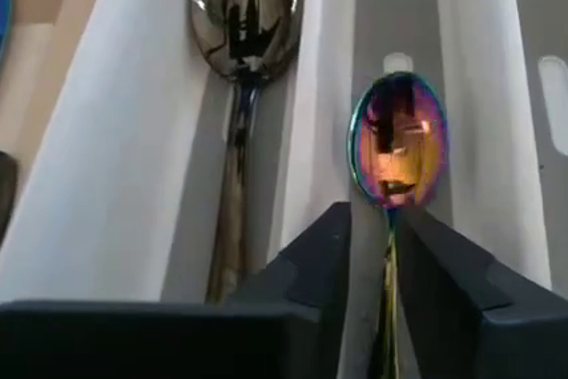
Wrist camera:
The vertical direction in the image that takes the gripper toward the dark spoon at (245, 5) is up.
To reach the iridescent spoon at (399, 156), the dark spoon at (245, 5) would have to move horizontally in the image, toward the right.
The way the dark spoon at (245, 5) must go, vertically in the frame, to land at the iridescent spoon at (399, 156) is down.
